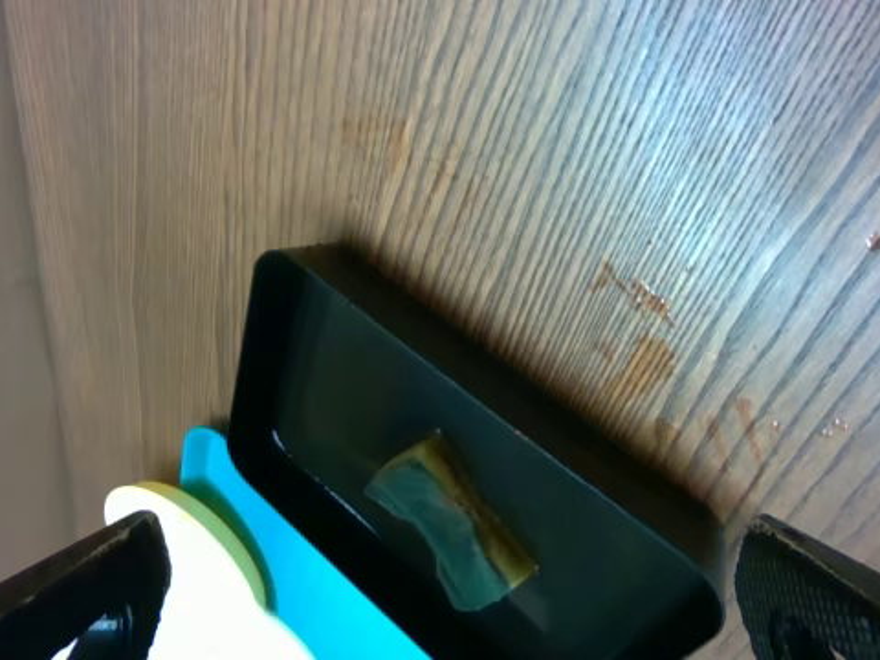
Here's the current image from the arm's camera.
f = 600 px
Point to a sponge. (446,519)
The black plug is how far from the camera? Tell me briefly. There isn't a black plug in this view.
